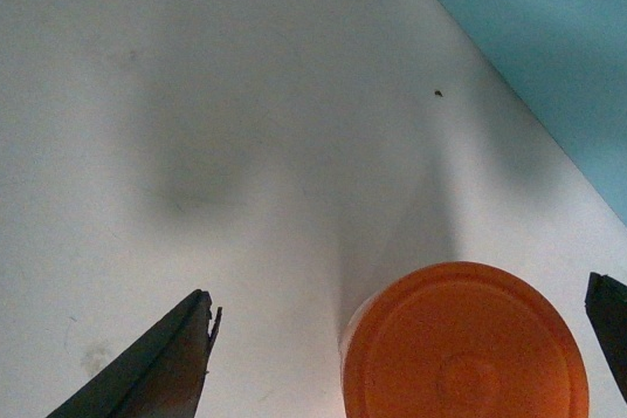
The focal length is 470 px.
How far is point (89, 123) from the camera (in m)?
0.168
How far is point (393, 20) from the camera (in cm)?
18.9
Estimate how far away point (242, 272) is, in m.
0.157
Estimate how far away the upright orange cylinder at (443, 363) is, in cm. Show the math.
Real size ≈ 4.4 cm
Edges: (344, 363), (583, 363)
Size in the image = 583 - 344 = 239 px
Distance = focal length * real size / size in the image = 470 * 4.4 / 239 = 8.7 cm
